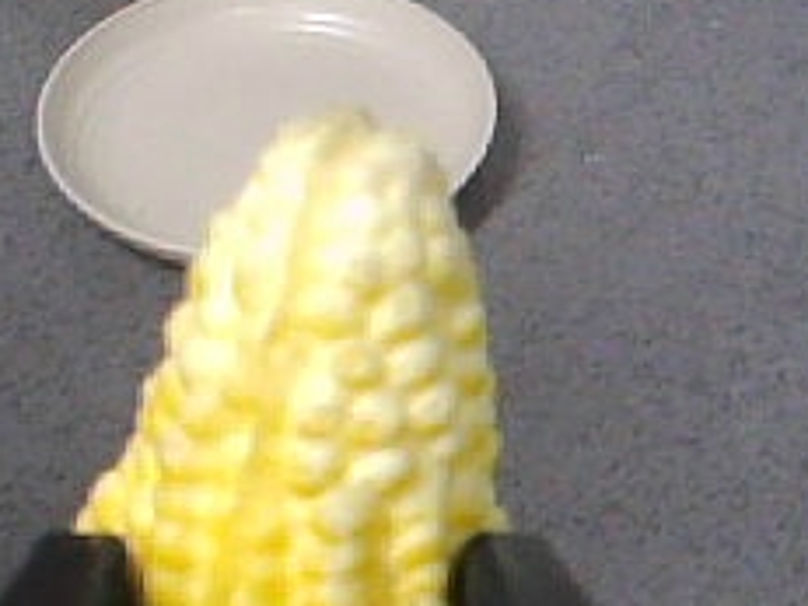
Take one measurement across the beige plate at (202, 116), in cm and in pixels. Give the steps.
Actual span ≈ 20.3 cm
Endpoints: (45, 158), (475, 46)
Span in the image = sqrt((475 - 45)^2 + (158 - 46)^2) = 444 px
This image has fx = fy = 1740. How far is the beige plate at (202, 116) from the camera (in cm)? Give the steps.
Depth = focal length * actual span / span in the image = 1740 * 20.3 / 444 = 79.6 cm
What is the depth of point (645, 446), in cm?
63.1
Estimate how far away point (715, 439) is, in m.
0.633
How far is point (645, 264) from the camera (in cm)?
70.4
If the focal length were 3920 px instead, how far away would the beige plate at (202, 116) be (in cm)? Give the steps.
Depth = focal length * actual span / span in the image = 3920 * 20.3 / 444 = 179.2 cm
